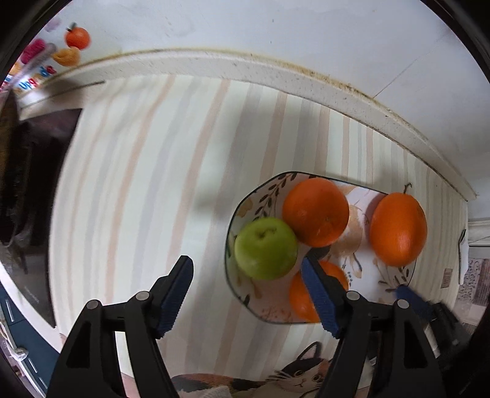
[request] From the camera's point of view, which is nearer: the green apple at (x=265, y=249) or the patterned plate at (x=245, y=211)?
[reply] The green apple is closer.
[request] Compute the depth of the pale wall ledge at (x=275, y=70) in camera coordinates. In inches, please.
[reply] The depth is 7.3in.
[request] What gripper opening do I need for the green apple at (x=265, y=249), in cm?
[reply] 5.4cm wide.
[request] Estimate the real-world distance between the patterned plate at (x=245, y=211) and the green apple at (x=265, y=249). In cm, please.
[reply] Around 5.2cm, point to point.
